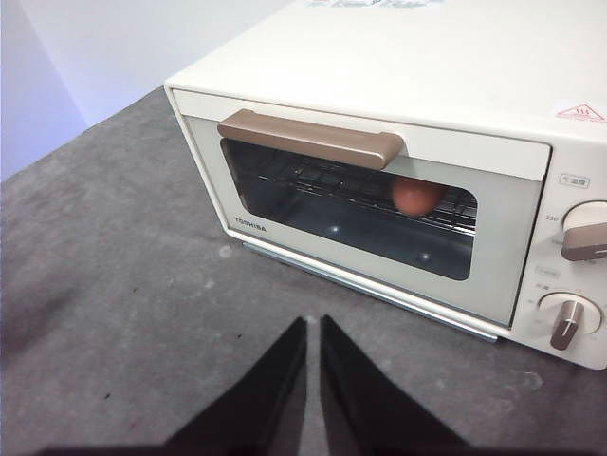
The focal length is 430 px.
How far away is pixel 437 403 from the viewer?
1.071 feet

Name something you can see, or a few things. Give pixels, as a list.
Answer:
- toaster oven (378, 180)

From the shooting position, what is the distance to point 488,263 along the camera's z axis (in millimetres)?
293

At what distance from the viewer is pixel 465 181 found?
260mm

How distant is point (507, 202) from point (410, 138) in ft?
0.23

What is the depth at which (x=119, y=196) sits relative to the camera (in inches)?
23.92

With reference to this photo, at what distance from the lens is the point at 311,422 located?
330mm

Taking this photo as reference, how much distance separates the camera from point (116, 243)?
530mm

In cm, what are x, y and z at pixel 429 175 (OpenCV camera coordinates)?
(7.5, -3.2, 27.1)

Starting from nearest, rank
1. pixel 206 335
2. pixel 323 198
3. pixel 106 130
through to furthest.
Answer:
pixel 206 335, pixel 323 198, pixel 106 130

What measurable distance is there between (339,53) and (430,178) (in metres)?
0.13

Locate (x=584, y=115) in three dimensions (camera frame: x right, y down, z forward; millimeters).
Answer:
(141, -57, 222)

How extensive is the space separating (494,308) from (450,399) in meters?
0.08

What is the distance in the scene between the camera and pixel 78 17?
1.03 m

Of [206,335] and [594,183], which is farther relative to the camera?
[206,335]

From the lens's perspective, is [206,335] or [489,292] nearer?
[489,292]

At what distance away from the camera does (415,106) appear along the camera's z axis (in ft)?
0.84

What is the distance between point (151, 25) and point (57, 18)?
32.7 centimetres
